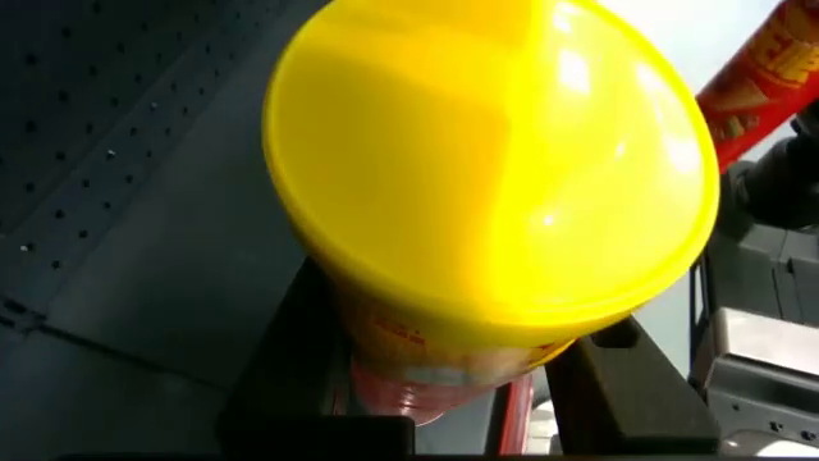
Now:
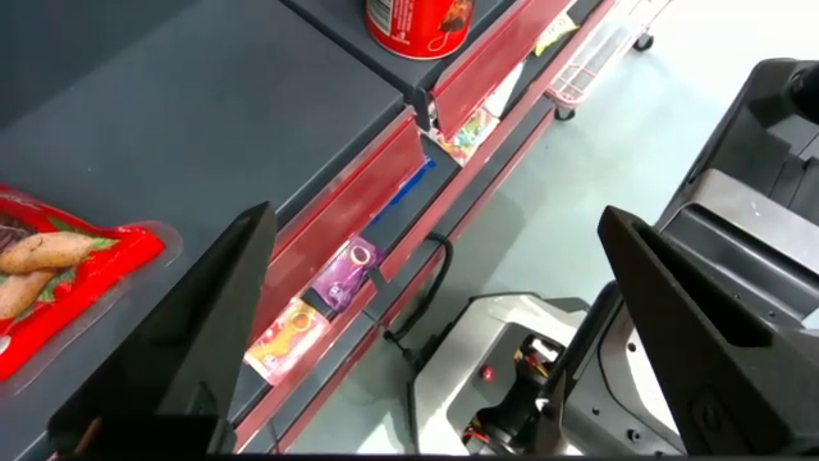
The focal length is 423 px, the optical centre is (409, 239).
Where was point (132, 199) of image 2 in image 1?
out of view
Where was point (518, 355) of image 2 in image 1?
out of view
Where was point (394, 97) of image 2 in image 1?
out of view
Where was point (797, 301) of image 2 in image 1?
out of view
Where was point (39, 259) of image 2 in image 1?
out of view
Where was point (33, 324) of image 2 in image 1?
out of view
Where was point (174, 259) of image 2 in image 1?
out of view
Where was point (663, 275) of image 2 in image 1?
on the gripper
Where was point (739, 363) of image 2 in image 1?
on the gripper
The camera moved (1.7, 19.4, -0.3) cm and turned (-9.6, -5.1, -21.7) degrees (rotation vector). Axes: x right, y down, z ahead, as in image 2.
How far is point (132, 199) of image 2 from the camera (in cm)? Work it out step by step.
In image 1: out of view, so can't triangulate
Estimated depth ≈ 21.0 cm
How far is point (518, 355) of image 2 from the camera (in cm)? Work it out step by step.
In image 1: out of view, so can't triangulate
Estimated depth ≈ 98.0 cm
